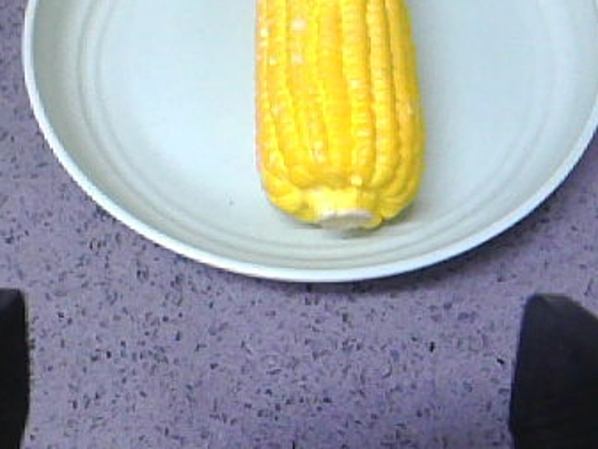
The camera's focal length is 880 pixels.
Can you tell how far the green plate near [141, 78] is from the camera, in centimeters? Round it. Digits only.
30
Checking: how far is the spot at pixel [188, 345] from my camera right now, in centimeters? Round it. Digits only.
27
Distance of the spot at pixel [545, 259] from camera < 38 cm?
Yep
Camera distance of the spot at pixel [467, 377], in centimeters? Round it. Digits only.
26
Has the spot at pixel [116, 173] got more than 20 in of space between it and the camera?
Nope
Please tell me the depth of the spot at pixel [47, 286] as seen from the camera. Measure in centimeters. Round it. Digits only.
27
